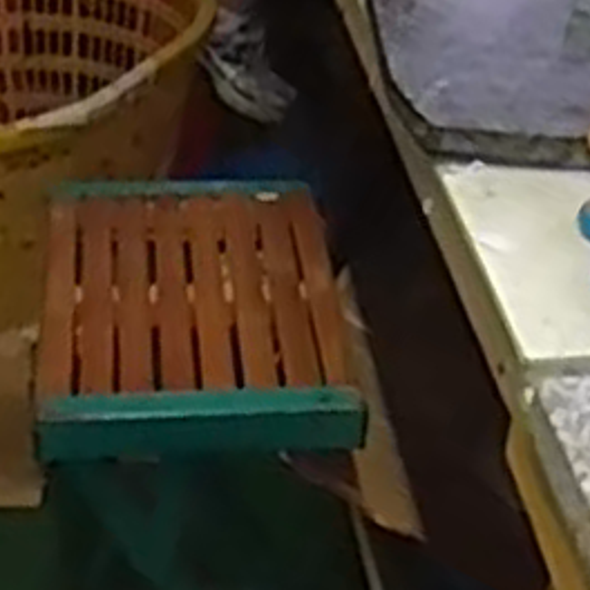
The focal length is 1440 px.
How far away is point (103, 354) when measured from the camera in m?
1.078

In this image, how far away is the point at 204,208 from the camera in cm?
127.7

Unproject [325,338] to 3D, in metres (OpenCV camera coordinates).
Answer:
(0.023, 0.034, 1.119)

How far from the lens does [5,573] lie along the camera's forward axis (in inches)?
61.48

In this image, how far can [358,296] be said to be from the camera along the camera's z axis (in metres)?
1.532

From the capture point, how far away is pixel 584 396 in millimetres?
597

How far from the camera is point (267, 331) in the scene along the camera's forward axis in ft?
3.659

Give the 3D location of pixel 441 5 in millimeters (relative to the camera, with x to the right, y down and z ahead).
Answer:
(95, -186, 954)

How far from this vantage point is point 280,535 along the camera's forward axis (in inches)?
61.51

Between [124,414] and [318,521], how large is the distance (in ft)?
1.868

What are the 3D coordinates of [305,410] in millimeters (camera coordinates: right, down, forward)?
(7, 82, 1030)

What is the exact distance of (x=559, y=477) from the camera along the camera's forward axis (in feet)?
1.854

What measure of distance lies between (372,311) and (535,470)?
926 millimetres

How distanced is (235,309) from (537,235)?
0.438 meters

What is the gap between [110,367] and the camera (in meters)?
1.066
